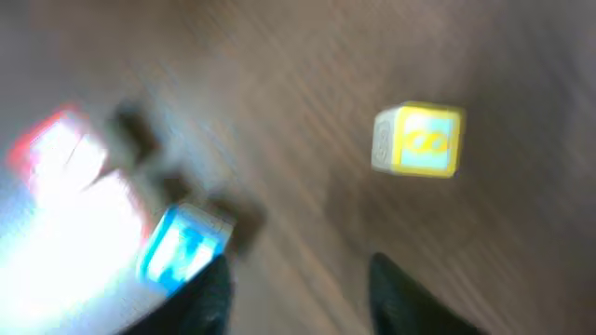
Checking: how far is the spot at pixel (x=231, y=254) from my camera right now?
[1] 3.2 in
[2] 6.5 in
2
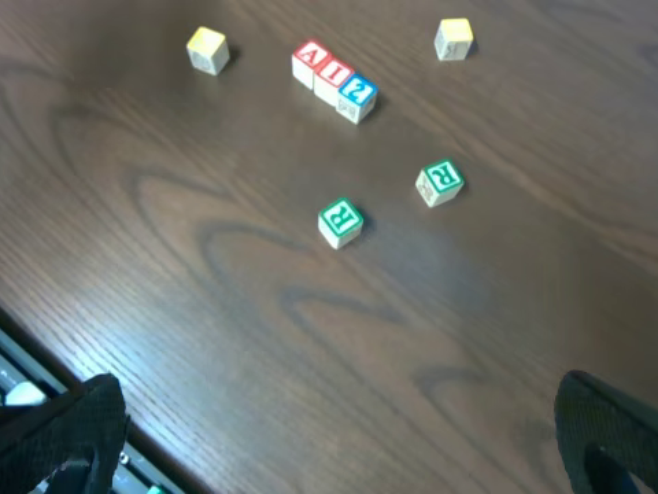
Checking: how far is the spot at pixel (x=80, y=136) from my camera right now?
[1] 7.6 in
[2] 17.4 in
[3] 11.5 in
2
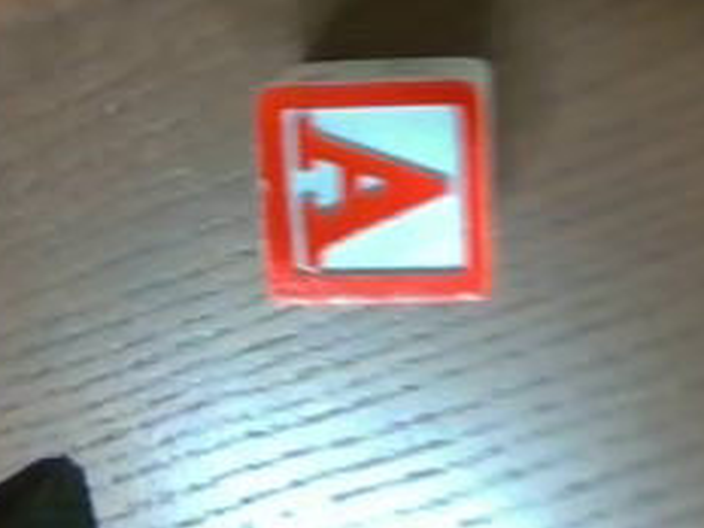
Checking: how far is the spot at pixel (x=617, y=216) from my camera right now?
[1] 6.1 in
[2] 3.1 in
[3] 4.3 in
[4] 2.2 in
1
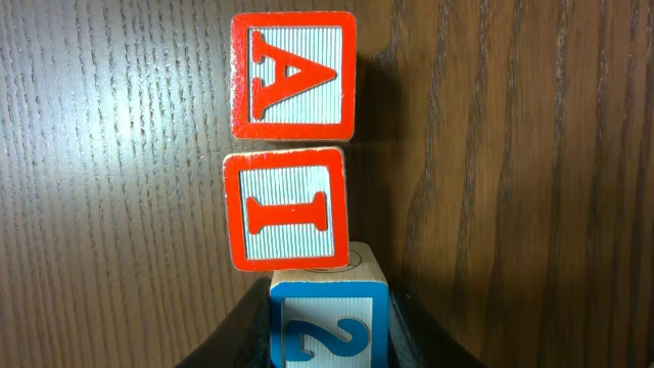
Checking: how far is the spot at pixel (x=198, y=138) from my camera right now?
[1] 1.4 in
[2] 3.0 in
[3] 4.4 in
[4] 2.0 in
3
